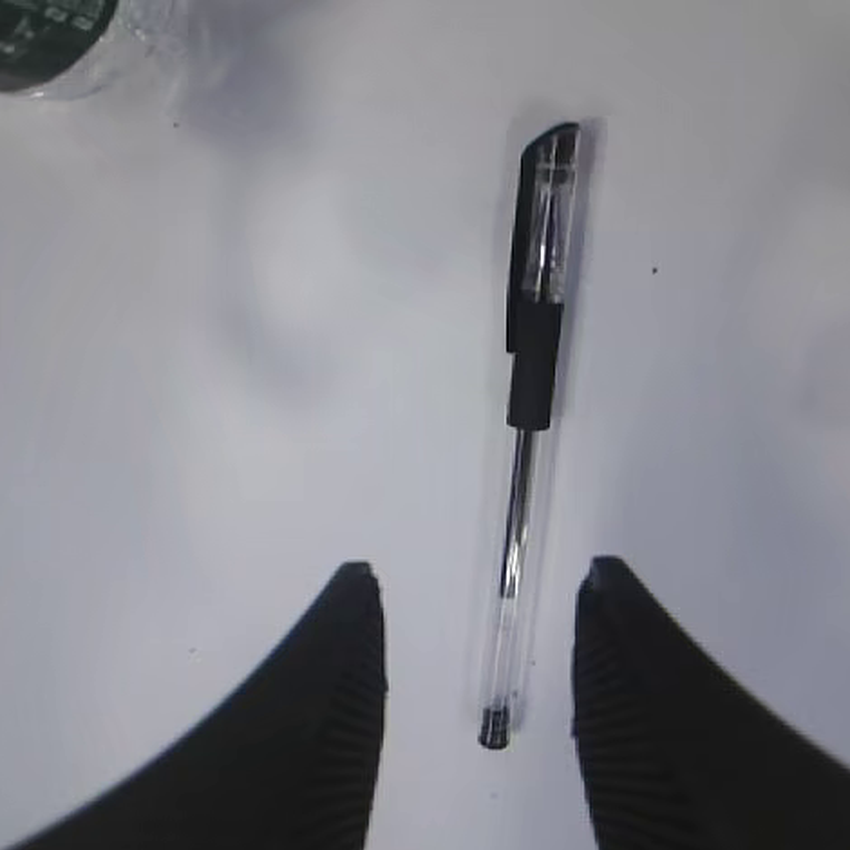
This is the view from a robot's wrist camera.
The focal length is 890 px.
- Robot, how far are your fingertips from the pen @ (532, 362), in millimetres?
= 88
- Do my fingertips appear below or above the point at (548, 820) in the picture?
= above
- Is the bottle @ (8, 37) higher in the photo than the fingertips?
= yes
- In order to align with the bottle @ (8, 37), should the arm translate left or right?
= left
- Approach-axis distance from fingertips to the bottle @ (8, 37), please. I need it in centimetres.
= 8.5
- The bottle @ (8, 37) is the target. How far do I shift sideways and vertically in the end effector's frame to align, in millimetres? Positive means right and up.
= -86, 66
